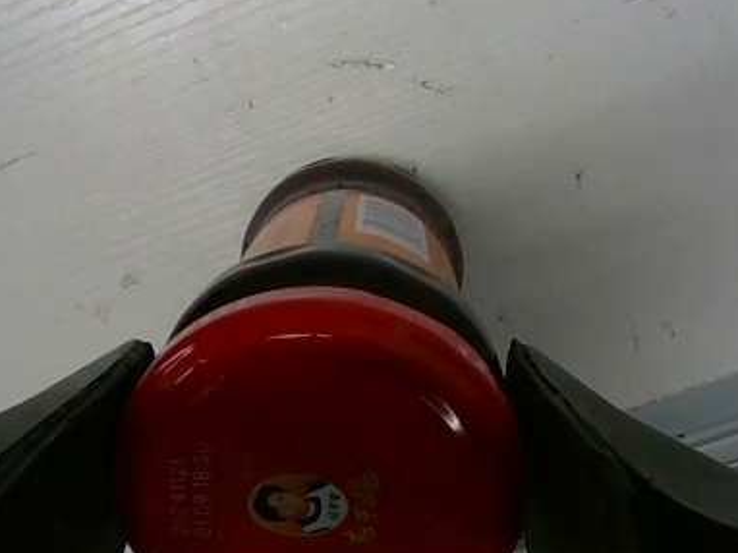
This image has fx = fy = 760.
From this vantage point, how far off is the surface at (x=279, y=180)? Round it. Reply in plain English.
In camera coordinates, the surface at (x=279, y=180) has a depth of 24cm.

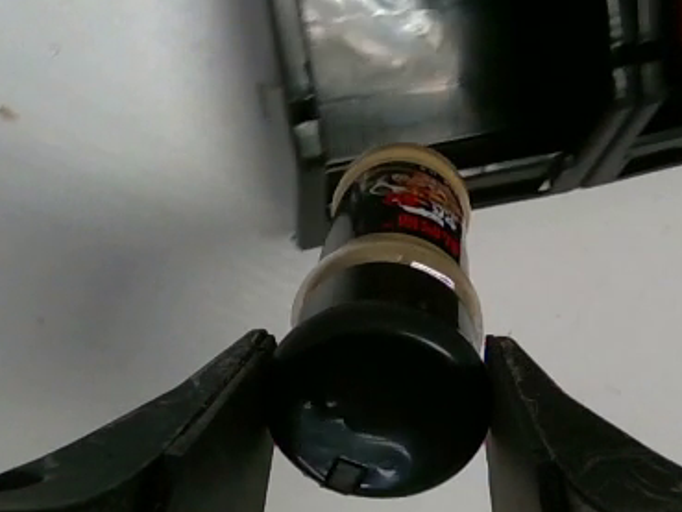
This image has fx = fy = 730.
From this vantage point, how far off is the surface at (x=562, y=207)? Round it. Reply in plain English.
In camera coordinates, the surface at (x=562, y=207) has a depth of 33cm.

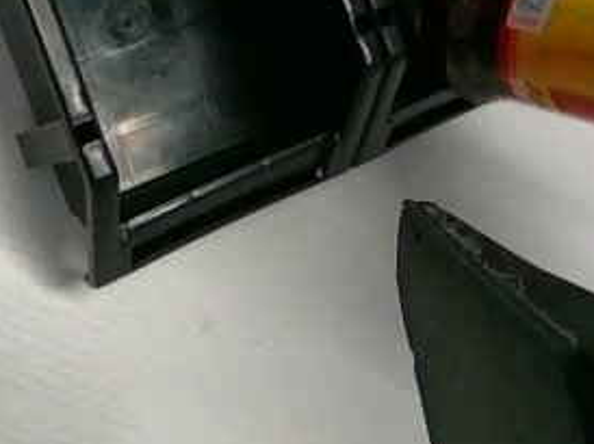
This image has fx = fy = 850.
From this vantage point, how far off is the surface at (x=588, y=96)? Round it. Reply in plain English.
In camera coordinates, the surface at (x=588, y=96) has a depth of 30cm.

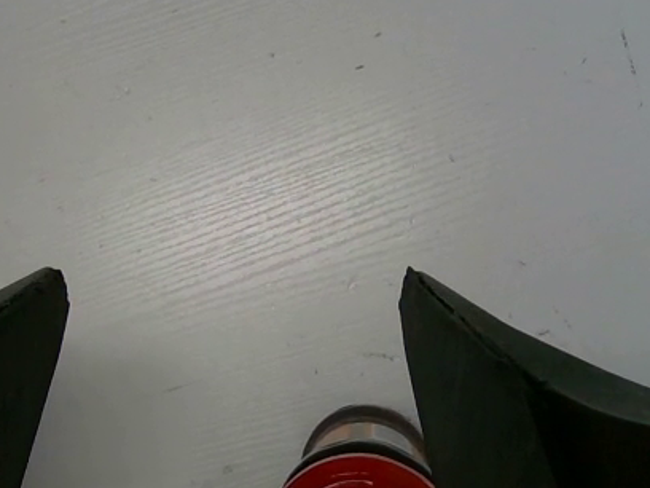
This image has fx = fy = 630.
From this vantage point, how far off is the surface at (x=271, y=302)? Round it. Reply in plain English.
In camera coordinates, the surface at (x=271, y=302) has a depth of 35cm.

